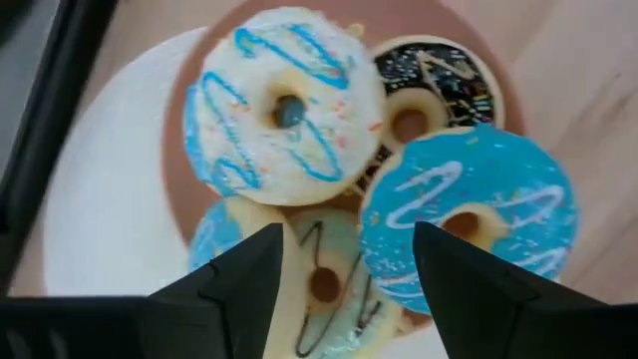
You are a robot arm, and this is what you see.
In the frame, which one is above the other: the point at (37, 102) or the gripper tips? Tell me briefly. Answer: The point at (37, 102) appears above the gripper tips in the frame.
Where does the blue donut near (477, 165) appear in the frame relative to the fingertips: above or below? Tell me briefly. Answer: In the frame, the blue donut near (477, 165) is above the fingertips.
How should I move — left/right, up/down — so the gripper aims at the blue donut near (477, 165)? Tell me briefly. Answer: Move 1.7 in to the right and 0.9 in up.
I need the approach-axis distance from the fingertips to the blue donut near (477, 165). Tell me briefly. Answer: I'd say 0.3 in.
